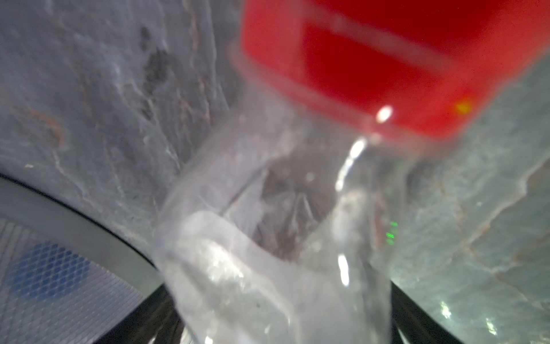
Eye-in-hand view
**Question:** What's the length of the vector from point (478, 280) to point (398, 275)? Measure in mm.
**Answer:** 33 millimeters.

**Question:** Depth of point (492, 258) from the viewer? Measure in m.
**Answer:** 0.079 meters.

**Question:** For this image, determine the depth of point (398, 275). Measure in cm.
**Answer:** 10.0 centimeters.

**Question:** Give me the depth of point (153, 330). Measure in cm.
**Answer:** 6.8 centimeters.

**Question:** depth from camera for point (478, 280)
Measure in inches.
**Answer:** 3.5 inches.

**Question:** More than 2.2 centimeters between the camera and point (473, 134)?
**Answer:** Yes.

